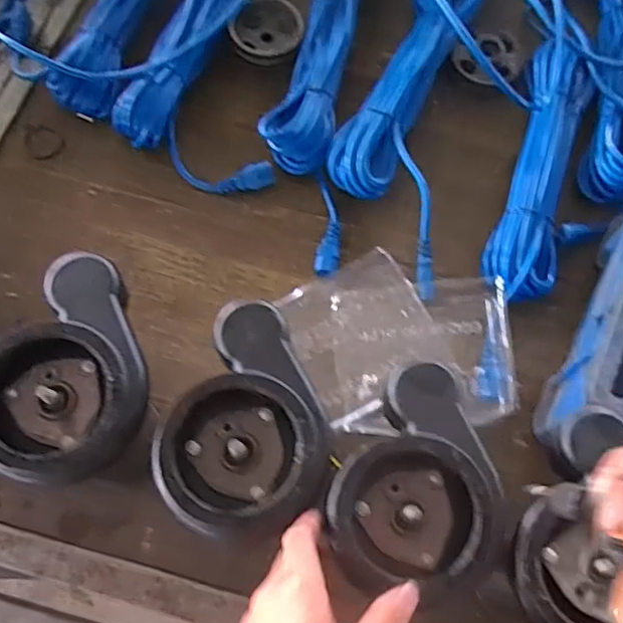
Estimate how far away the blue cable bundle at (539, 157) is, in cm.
67.8
